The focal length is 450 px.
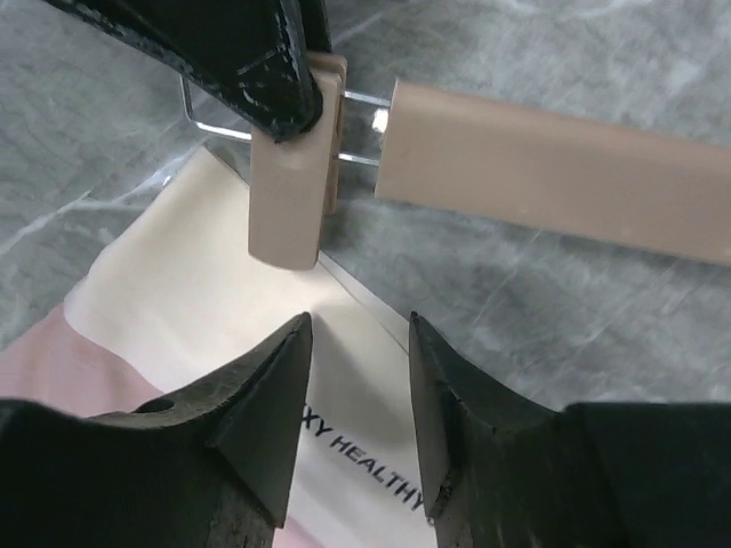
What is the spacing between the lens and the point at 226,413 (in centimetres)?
7.4

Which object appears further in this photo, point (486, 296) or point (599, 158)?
point (486, 296)

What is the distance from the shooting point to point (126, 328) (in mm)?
155

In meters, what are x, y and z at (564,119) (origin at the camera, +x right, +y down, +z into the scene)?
(0.044, -0.035, 0.103)

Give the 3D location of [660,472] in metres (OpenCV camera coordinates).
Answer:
(0.020, 0.014, 0.031)

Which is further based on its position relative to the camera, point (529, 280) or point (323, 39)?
point (529, 280)

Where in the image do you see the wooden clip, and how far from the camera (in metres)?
(291, 170), 0.111 metres

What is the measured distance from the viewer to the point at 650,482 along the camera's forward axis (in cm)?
3.0

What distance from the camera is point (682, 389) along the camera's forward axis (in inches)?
5.70

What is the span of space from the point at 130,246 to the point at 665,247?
0.540 feet

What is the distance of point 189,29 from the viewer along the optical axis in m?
0.084

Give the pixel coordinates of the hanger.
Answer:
(548, 170)

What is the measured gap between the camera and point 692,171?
0.339 feet

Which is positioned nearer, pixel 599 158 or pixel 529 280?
pixel 599 158

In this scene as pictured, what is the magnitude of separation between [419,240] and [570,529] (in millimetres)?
117

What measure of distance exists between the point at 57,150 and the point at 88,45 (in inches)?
1.51

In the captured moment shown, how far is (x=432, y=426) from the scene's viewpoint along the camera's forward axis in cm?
9.1

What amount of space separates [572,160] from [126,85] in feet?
0.482

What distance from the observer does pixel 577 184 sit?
0.108 metres
